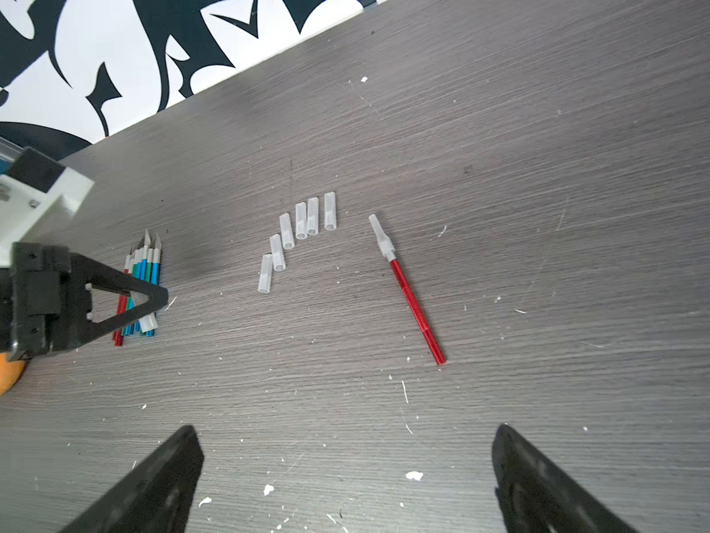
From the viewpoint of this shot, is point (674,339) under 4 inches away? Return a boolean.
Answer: False
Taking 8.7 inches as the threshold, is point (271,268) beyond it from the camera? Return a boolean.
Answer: True
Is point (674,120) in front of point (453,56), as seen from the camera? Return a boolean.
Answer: True
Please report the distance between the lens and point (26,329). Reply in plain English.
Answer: Seen from the camera, point (26,329) lies at a depth of 7.4 inches.
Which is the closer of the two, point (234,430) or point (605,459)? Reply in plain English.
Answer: In the comparison between point (234,430) and point (605,459), the closer to the camera is point (605,459).
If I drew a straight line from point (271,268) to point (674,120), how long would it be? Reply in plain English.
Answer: Between point (271,268) and point (674,120), the distance is 14.9 inches.
